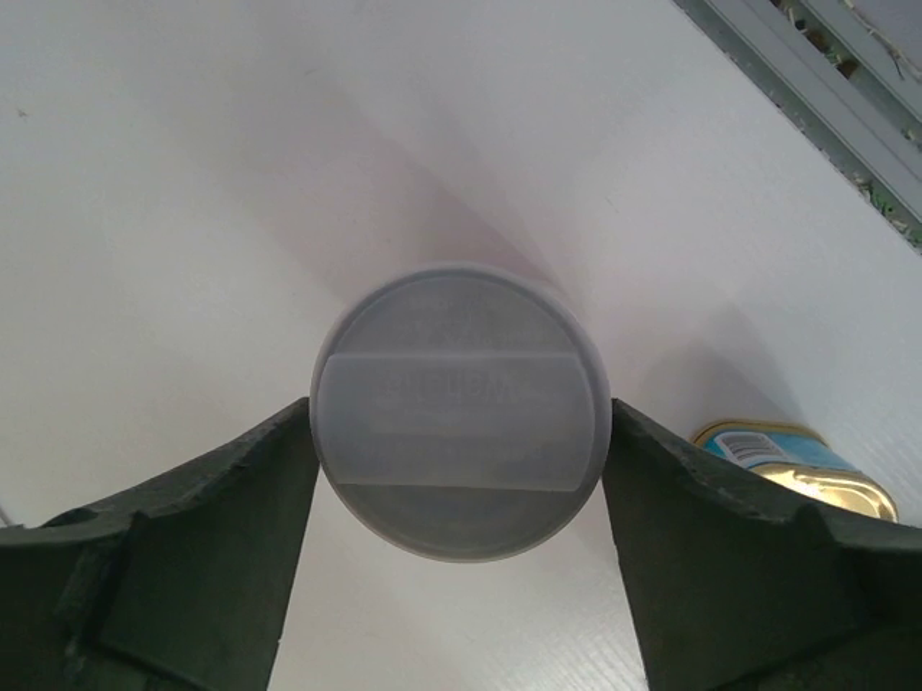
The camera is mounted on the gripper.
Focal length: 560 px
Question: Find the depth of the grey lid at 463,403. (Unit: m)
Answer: 0.118 meters

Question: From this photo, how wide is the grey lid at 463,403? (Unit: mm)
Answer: 64 millimeters

